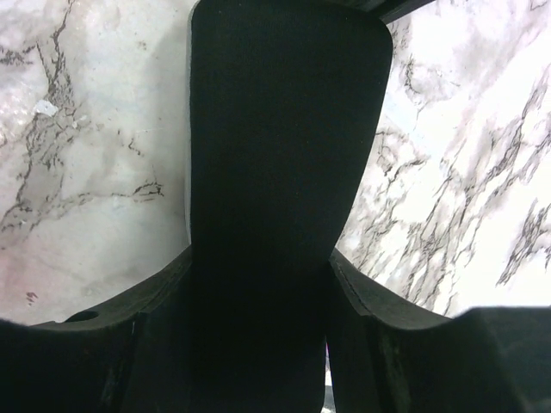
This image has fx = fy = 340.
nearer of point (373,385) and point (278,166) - point (373,385)
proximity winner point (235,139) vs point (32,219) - point (235,139)
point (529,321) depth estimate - 1.3 in
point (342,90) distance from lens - 4.5 in
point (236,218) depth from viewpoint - 4.5 in
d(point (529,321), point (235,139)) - 3.6 in
